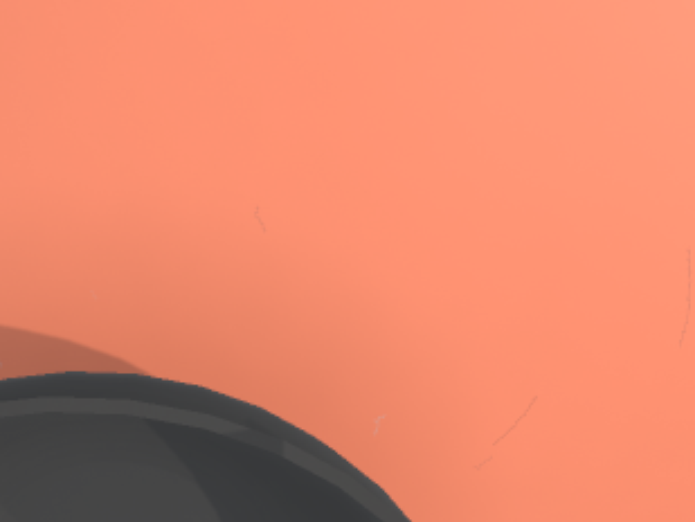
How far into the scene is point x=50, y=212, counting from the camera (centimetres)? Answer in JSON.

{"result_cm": 19.7}

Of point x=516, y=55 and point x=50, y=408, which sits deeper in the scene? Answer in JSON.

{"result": "point x=516, y=55"}

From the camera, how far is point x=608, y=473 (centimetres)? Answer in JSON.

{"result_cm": 24.0}

